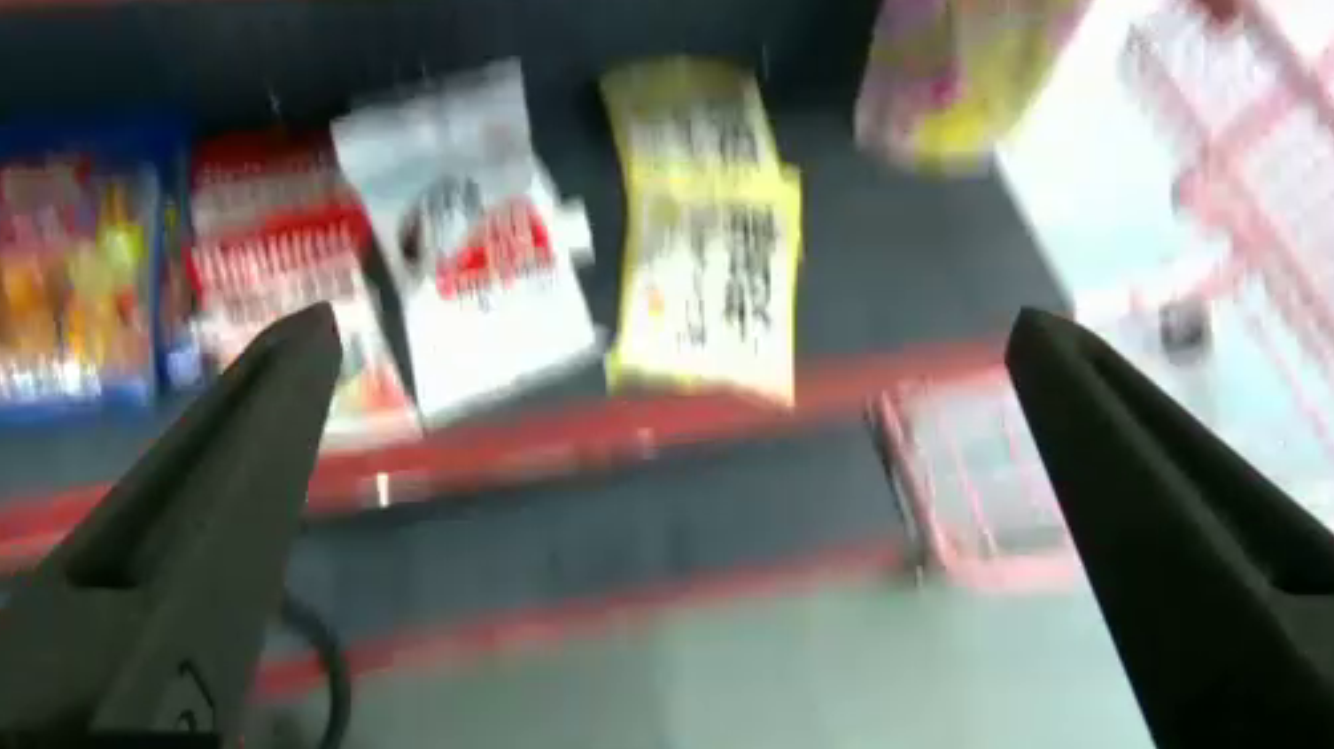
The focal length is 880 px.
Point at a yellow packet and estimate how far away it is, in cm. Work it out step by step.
Pixel: (716, 221)
Endpoints: (626, 278), (796, 285)
Size in the image = √((796 − 626)² + (285 − 278)²) = 170 px
Actual size ≈ 12.7 cm
Depth = focal length × actual size ÷ size in the image = 880 × 12.7 ÷ 170 = 65.7 cm
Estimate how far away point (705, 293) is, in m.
0.639
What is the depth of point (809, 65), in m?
0.776
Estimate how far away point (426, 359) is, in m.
0.600
